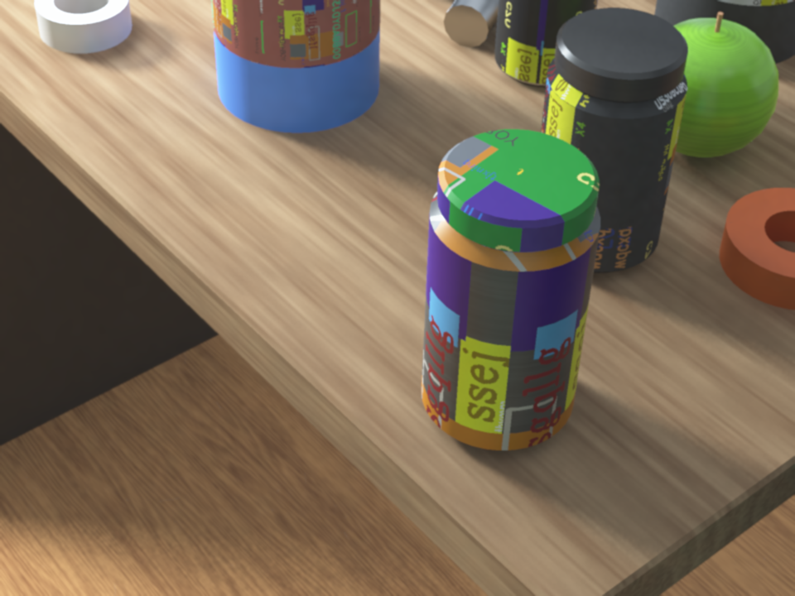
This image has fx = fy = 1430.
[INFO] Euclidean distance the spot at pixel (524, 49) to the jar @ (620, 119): 17.5 cm.
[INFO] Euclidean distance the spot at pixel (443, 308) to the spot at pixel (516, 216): 5.7 cm.
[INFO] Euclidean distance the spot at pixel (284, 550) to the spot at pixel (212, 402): 25.5 cm.
